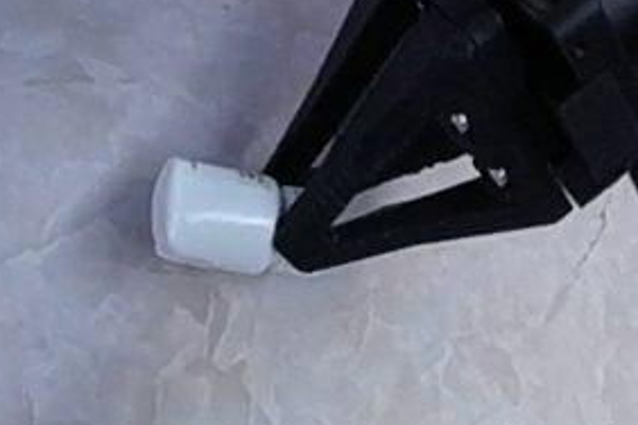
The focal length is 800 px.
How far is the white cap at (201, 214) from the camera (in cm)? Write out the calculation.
True size: about 3.4 cm
Endpoints: (151, 206), (274, 228)
Size in the image = sqrt((274 - 151)^2 + (228 - 206)^2) = 125 px
Depth = focal length * true size / size in the image = 800 * 3.4 / 125 = 21.8 cm
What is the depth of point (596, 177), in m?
0.173
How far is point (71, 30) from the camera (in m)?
0.311
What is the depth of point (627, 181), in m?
0.325
